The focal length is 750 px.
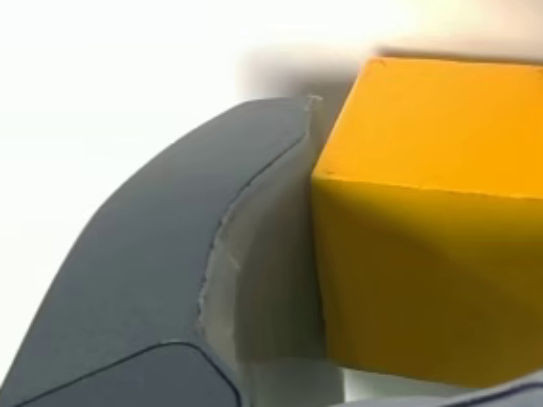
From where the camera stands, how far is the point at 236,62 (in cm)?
15.5

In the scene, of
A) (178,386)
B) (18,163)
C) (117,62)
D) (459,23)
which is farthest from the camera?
(18,163)

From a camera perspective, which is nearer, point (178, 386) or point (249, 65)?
point (178, 386)

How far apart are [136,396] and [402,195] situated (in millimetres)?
47

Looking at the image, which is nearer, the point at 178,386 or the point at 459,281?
the point at 178,386

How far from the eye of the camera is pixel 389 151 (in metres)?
0.109

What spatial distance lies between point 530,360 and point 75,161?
119 millimetres

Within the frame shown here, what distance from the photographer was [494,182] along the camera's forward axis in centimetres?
10.0

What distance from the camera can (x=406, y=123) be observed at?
11.5 cm

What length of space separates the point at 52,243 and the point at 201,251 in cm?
12.8

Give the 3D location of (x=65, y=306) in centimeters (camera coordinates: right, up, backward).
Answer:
(-2.2, -1.1, -8.4)

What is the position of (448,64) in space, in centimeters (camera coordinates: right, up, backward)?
(3.2, 2.5, -13.0)

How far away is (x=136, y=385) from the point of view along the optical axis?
0.241ft

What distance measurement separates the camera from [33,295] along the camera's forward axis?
22.0 cm

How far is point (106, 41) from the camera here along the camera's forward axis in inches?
6.40

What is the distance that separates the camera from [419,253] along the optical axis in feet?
0.350

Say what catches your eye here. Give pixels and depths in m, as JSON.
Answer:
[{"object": "yellow cube", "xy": [456, 218], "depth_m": 0.102}]
